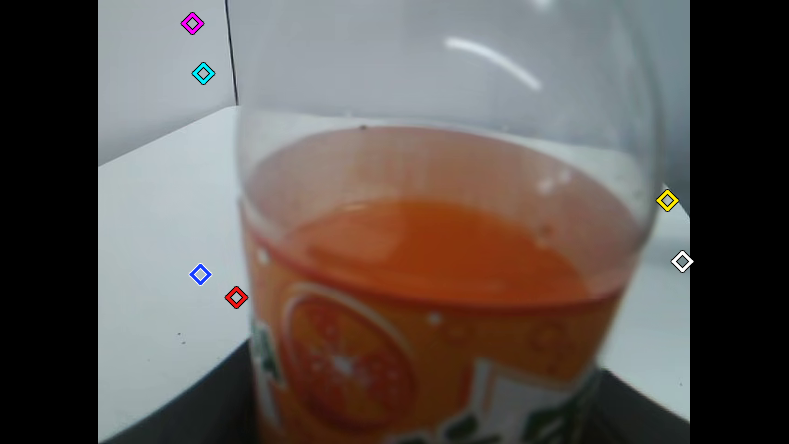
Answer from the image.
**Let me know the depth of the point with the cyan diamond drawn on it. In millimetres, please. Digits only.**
606

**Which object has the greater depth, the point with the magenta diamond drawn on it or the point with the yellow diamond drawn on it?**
point with the magenta diamond drawn on it

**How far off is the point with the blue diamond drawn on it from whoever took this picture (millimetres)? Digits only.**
306

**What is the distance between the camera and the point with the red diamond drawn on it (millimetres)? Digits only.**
287

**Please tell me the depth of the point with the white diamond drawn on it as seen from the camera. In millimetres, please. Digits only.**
344

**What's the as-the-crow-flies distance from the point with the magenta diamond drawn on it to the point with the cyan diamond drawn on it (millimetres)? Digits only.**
62

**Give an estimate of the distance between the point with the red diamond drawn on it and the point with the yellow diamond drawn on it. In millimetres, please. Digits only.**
395

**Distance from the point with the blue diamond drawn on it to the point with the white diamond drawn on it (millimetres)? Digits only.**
348

